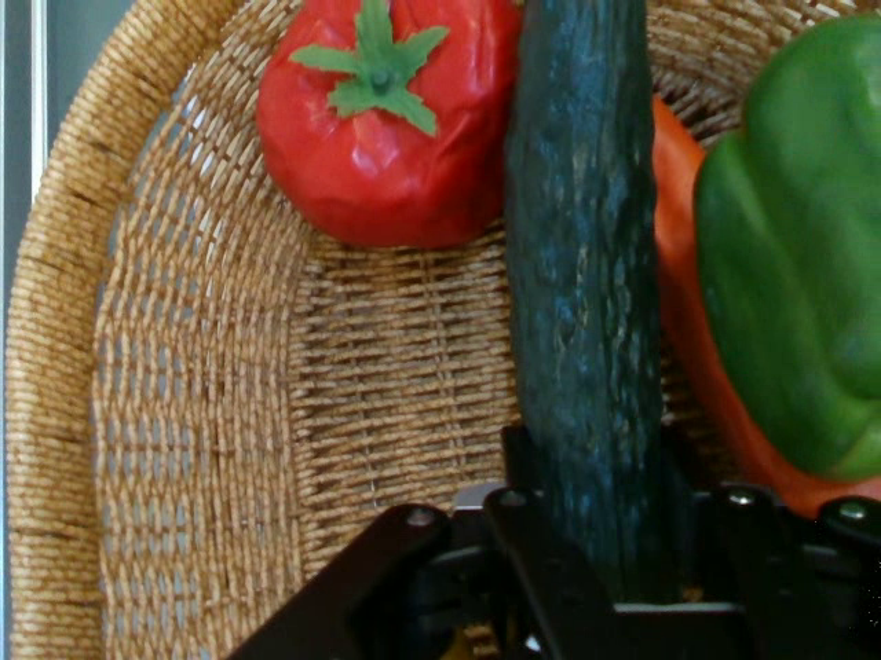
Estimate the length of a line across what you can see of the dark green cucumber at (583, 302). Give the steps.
True size ~ 2.8 cm
Edge pixels: (514, 309), (656, 296)
Size in pixels = sqrt((656 - 514)**2 + (309 - 296)**2) = 143 px
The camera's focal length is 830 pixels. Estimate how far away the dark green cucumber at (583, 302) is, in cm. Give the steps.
Depth = focal length * true size / size in pixels = 830 * 2.8 / 143 = 16.3 cm
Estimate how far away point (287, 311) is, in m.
0.26
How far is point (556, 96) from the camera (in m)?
0.16
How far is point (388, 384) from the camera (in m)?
0.25
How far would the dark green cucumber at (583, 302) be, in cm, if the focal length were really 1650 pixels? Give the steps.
Depth = focal length * true size / size in pixels = 1650 * 2.8 / 143 = 32.3 cm
